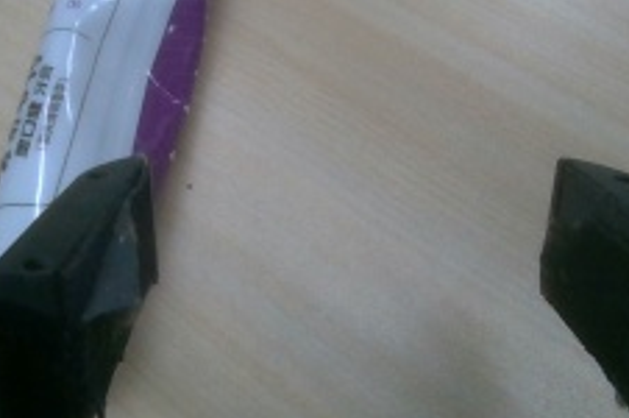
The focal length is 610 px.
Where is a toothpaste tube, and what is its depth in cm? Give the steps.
Position in the image: (112, 76)
Edges: (42, 41), (190, 88)
Apparent size = √((190 − 42)² + (88 − 41)²) = 155 px
Physical size ≈ 3.6 cm
Distance from the camera = focal length × physical size / apparent size = 610 × 3.6 / 155 = 14.2 cm
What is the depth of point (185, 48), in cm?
15.5
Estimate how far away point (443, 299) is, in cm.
13.6
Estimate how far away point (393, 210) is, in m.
0.147
